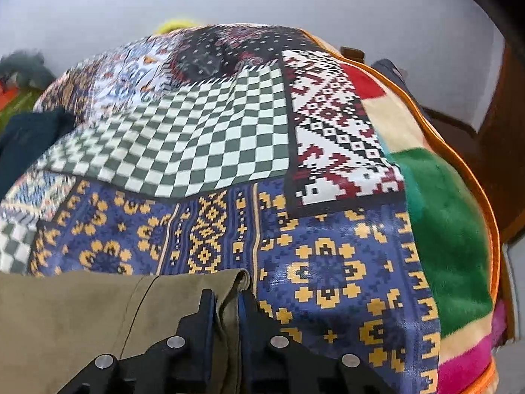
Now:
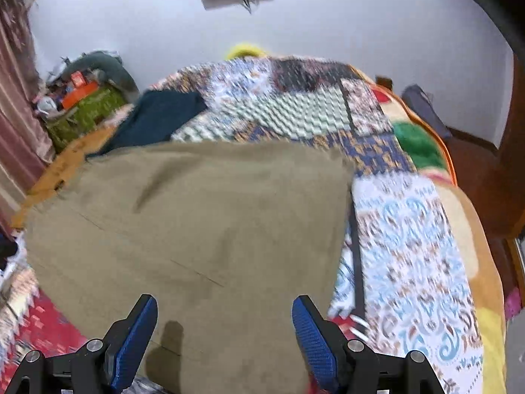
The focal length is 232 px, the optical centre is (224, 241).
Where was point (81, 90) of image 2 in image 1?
[0, 100]
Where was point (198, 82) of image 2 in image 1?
[81, 84]
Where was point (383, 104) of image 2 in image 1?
[367, 99]
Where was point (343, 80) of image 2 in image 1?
[286, 54]
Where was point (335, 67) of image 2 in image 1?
[277, 32]
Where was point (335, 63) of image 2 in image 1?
[278, 28]
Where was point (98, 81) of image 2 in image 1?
[18, 86]
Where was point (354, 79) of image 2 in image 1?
[309, 51]
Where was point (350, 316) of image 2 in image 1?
out of view
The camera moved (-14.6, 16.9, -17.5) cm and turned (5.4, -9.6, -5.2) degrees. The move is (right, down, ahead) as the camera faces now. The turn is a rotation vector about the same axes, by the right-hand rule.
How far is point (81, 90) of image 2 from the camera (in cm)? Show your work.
Match in image 1: (0, 100)
Lens distortion: too large to triangulate
Depth ≈ 112.1 cm
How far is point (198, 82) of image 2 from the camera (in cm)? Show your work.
Match in image 1: (81, 84)
Lens distortion: too large to triangulate
Depth ≈ 62.3 cm
